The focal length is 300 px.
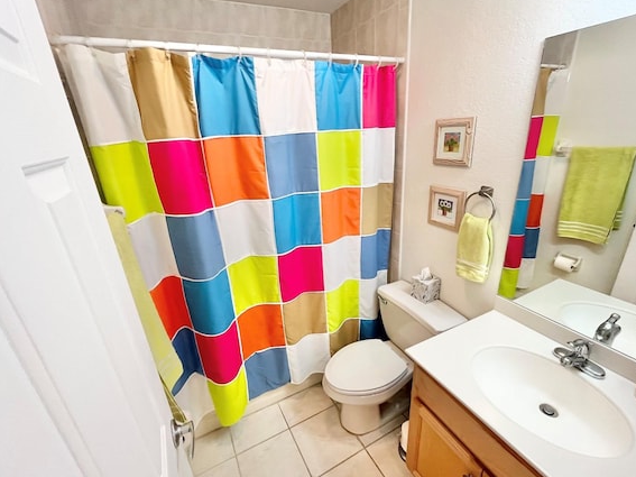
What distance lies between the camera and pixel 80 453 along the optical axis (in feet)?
1.10

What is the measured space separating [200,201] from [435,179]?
1082 millimetres

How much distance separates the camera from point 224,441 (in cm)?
161

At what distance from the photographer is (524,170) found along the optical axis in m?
1.07

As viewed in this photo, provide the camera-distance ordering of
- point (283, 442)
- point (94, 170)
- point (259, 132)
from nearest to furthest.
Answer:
point (94, 170), point (259, 132), point (283, 442)

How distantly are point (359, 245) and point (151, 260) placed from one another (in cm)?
103

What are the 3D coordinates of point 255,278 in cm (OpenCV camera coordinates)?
(-32, 21, 149)

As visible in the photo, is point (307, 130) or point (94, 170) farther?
point (307, 130)

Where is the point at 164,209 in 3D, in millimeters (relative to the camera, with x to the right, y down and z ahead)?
(-605, -114, 1173)

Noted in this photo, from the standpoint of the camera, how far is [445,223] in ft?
4.65

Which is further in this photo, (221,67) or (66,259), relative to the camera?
(221,67)

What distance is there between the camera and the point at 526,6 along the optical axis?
3.20ft

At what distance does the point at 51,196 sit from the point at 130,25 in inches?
64.1

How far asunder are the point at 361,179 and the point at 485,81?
66 centimetres

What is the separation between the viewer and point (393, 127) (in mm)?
1548

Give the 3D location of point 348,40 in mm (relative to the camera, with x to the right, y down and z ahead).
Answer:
(183, -1185, 1796)

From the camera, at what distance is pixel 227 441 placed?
1608 mm

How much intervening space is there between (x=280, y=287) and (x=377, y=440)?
97 centimetres

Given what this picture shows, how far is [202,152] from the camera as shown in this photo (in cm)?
118

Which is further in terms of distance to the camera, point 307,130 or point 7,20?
point 307,130

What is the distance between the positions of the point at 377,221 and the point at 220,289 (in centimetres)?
92

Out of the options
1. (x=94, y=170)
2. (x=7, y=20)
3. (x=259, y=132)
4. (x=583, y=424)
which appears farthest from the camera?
(x=259, y=132)

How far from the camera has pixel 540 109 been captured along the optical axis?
1.00 meters
